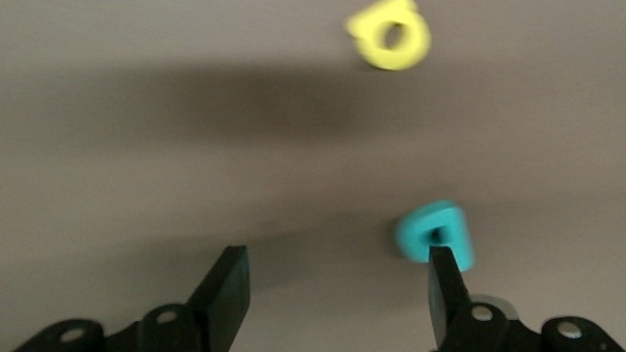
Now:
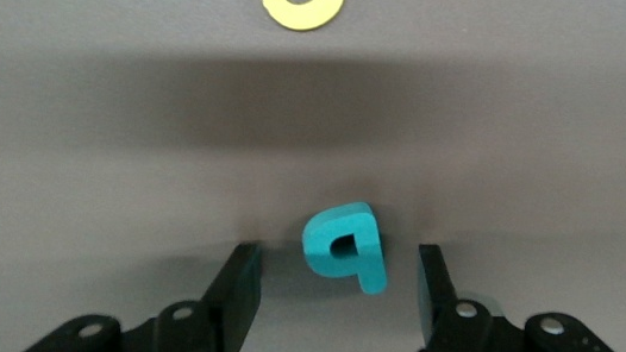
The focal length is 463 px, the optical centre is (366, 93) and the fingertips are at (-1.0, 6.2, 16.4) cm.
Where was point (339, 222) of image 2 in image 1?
[432, 217]
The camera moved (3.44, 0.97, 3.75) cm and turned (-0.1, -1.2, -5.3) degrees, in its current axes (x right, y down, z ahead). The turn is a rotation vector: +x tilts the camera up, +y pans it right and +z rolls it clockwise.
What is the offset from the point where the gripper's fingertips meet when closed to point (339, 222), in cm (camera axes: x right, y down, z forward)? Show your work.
In image 1: (432, 217)
Lens distortion: small
Corrected for the turn = (432, 217) rotated by (0.1, 1.2, 5.3) degrees = (430, 223)
Disparity in x = 430 - 339 = 91 px
Pixels from centre = 430 - 366 = 64 px
Depth = (focal length · move right - pixels from centre · move ahead) / disparity = (463 · 3.44 - 64 · 3.75) / 91 = (1592.72 - 240) / 91 = 1352.72 / 91 = 14.9 cm
Right of the camera = (x - centre x) · depth / focal length = (339 - 366) · 14.9 / 463 = -0.9 cm
Down from the camera = (y - centre y) · depth / focal length = (222 - 93) · 14.9 / 463 = 4.2 cm
From the fingertips = (right, down, depth) - fingertips = (-0.9, 4.2, 14.9) - (-1.0, 6.2, 16.4) = (0.1, -2.0, -1.5) cm
If I closed now, would that point be between the fingertips? no
